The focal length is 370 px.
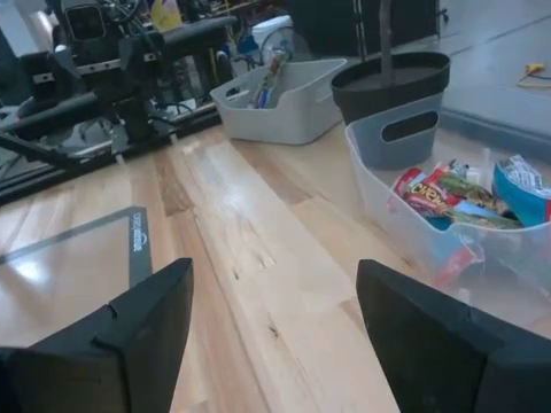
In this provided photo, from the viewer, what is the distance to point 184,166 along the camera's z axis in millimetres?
588

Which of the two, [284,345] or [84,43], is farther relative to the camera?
[84,43]

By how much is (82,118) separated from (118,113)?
0.536 m

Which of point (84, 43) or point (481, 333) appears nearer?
point (481, 333)

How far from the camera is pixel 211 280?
0.337 metres

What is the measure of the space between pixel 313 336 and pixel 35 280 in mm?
330

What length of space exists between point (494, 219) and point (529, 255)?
0.240ft

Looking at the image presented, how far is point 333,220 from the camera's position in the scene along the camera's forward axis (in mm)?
375

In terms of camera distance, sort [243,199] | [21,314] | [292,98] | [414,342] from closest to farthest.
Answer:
[414,342] → [21,314] → [243,199] → [292,98]

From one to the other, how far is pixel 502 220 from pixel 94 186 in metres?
0.577

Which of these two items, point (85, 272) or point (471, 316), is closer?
point (471, 316)

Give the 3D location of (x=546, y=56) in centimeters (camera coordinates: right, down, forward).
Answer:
(210.4, -116.8, 309.8)

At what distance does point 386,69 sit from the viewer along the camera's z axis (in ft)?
1.366

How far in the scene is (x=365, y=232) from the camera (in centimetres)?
34.9

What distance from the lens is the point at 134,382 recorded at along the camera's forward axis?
0.061 m

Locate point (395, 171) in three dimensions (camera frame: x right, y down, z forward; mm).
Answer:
(131, -38, 424)

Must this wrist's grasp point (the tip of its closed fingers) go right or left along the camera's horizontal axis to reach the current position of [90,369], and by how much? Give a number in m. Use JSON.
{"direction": "left", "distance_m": 0.025}

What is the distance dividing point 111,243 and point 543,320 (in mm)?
407

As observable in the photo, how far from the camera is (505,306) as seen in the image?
9.77 inches

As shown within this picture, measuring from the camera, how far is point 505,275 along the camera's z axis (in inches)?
9.85

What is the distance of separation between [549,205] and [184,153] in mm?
528

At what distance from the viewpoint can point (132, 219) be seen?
0.476 meters

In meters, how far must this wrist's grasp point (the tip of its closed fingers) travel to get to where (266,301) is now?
0.200

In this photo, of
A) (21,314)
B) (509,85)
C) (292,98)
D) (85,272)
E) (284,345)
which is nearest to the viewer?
(284,345)

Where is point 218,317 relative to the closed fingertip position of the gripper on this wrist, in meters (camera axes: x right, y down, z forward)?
(-0.046, 0.070, 0.187)

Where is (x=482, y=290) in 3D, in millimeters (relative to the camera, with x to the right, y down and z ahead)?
(136, 56, 257)

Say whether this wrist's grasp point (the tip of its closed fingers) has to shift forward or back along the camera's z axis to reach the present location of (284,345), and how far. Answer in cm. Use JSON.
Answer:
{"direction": "forward", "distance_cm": 15.2}
